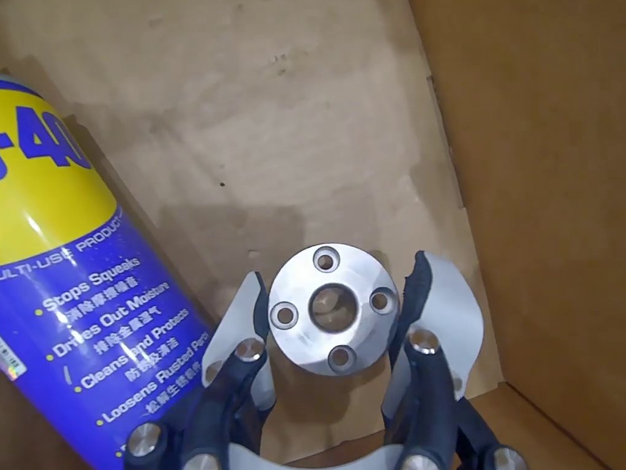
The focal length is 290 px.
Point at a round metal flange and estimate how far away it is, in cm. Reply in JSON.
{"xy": [332, 299], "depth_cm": 14.7}
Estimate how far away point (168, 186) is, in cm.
13.5
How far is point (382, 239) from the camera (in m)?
0.147
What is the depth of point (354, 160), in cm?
13.7
